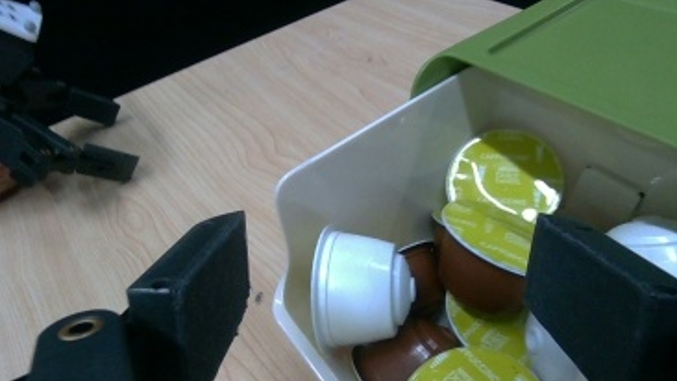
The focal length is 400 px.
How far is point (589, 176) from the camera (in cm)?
18.2
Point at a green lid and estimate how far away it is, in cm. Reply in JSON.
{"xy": [622, 61], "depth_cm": 15.6}
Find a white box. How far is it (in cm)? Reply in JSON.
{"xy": [363, 184], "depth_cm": 17.2}
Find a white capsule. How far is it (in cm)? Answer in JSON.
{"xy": [357, 285], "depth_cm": 15.4}
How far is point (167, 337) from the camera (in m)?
0.07
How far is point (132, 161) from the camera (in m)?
0.31
